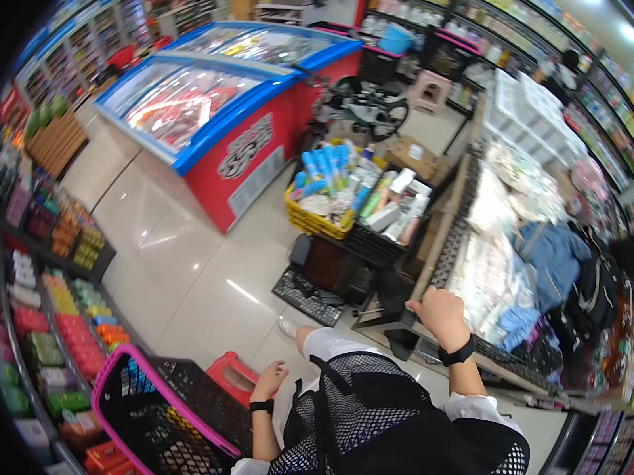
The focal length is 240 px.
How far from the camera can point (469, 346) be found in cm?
28.0

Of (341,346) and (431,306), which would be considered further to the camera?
(341,346)

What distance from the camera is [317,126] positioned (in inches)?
53.41

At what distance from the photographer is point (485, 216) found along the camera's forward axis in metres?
0.546

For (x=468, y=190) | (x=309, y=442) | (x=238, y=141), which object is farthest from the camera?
(x=238, y=141)

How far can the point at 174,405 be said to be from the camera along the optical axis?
1.361 feet

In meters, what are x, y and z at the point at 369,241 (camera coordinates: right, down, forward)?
(0.256, 0.017, 1.171)

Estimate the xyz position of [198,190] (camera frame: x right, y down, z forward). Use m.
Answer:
(-0.571, -0.226, 1.053)

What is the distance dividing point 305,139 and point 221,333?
143.7cm

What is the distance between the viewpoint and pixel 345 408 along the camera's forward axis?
0.305 meters

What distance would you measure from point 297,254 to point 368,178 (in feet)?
1.927

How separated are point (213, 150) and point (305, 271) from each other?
29.87 inches

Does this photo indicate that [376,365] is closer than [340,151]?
Yes

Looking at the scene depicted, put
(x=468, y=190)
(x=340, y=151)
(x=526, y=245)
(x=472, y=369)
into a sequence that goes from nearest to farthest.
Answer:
(x=472, y=369) < (x=526, y=245) < (x=468, y=190) < (x=340, y=151)

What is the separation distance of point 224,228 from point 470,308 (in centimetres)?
134.2

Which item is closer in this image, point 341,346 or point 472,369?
point 472,369

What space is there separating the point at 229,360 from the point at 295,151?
136.1 centimetres

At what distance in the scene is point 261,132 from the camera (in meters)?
1.206

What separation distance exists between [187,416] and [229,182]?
1098 millimetres

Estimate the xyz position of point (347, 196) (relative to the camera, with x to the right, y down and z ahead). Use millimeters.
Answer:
(163, -226, 1317)

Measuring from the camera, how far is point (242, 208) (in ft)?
4.835

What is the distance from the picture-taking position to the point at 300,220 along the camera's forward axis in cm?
145.1

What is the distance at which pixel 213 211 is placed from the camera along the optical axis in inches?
48.38
